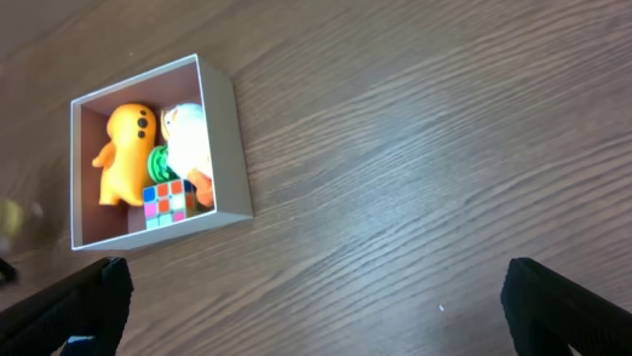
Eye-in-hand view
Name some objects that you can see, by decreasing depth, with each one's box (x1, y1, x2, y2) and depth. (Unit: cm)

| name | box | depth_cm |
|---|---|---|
| yellow plush toy | [92, 104, 156, 206] | 51.0 |
| gray box | [70, 54, 253, 251] | 48.3 |
| white plush toy | [162, 103, 213, 179] | 47.0 |
| colorful puzzle cube | [144, 179, 197, 229] | 46.4 |

